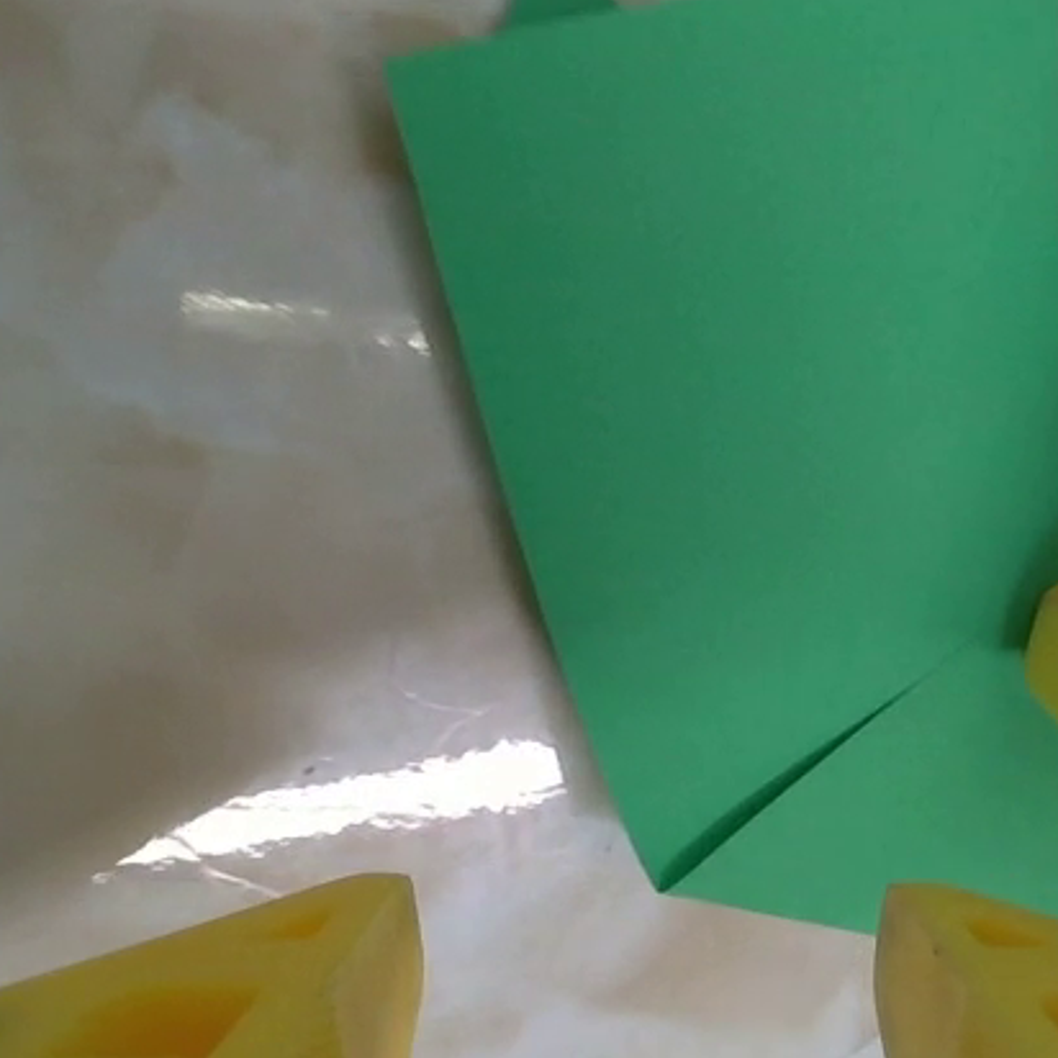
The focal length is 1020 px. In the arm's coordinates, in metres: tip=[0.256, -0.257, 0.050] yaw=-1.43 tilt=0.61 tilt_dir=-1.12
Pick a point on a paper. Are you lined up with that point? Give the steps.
Paper: at (748, 229)
Going straight down, the gripper lands at: (482, 768)
Error right in the picture ≈ 0.036 m
Error up in the picture ≈ 0.064 m
Picture right, in the arm's axes = (cos(yaw), sin(yaw)) = (cos(-1.43), sin(-1.43)) = (0.140, -0.990)
Picture up, in the arm's axes = (-sin(yaw), cos(yaw)) = (0.990, 0.140)
Move = error right * picture right + error up * picture up = 0.036 * (0.140, -0.990) + 0.064 * (0.990, 0.140) = (0.068, -0.027) m
Target = tip + move = (0.256, -0.257) + (0.068, -0.027) = (0.324, -0.284) m
Length of the move = sqrt(0.068^2 + (-0.027)^2) = 0.073 m
Lined up (within 0.02 m)? 0.073 >= 0.02, so no
